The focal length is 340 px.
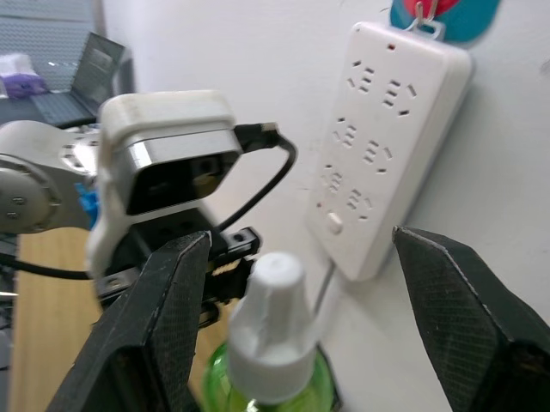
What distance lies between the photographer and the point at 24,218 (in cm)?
21.3

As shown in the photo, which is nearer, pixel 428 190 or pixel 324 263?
pixel 428 190

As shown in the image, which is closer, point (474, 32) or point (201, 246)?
point (201, 246)

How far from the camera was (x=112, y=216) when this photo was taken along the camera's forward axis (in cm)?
15.1

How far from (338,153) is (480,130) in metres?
0.098

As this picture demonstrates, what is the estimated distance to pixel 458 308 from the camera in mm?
70

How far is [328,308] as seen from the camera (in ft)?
1.200

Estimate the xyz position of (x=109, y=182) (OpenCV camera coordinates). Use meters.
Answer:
(-0.070, -0.009, 0.140)

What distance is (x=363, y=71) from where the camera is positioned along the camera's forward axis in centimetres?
22.4

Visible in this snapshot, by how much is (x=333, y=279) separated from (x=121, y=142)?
0.904ft

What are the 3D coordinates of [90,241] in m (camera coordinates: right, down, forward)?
(-0.090, 0.019, 0.162)

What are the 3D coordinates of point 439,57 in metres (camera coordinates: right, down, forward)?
(0.087, -0.077, 0.177)

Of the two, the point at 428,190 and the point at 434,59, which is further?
the point at 428,190

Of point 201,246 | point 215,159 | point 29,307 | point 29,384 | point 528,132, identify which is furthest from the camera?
point 29,307

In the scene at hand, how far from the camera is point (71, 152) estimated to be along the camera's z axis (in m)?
0.218

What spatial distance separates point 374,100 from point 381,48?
32mm

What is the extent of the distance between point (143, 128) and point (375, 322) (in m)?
0.271

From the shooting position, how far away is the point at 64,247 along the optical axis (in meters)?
0.514

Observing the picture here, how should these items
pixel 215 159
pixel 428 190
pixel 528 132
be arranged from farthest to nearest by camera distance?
pixel 428 190 → pixel 528 132 → pixel 215 159

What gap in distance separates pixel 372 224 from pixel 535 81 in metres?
0.124

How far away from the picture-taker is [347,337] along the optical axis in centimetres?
34.7

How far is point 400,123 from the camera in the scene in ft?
0.673
